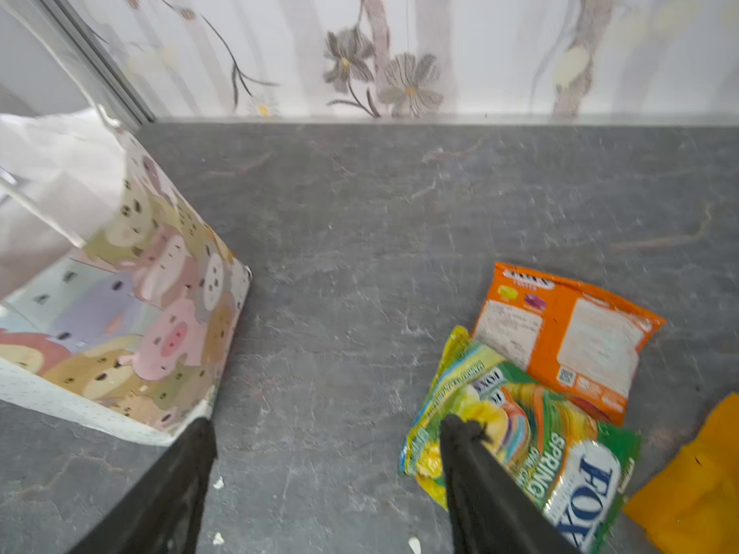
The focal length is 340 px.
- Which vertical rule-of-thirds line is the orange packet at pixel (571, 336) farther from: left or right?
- left
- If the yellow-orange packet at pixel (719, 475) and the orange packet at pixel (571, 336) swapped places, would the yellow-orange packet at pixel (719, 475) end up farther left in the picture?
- yes
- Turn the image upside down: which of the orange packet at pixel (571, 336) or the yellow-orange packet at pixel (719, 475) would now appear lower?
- the orange packet
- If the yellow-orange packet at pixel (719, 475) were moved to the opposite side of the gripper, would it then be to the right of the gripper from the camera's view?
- no
